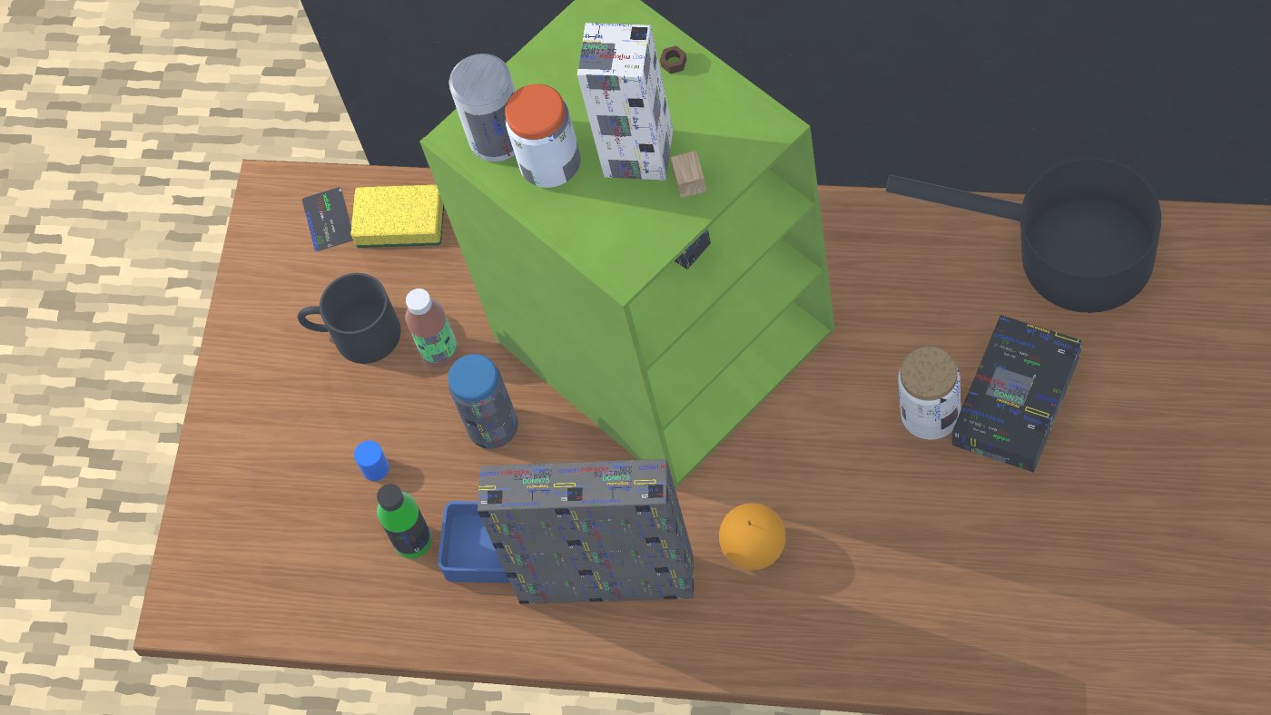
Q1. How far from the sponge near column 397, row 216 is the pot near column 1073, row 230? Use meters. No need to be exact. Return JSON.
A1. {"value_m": 0.9}

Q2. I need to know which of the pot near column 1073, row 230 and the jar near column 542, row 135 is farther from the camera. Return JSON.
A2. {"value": "pot"}

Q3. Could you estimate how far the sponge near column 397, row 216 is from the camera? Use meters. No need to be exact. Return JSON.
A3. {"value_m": 3.3}

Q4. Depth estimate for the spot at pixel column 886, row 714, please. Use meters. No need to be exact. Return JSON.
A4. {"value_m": 3.0}

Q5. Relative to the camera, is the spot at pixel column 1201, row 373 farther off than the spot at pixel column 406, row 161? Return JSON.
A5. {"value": false}

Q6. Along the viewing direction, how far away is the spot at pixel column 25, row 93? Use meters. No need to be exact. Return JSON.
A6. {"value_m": 4.5}

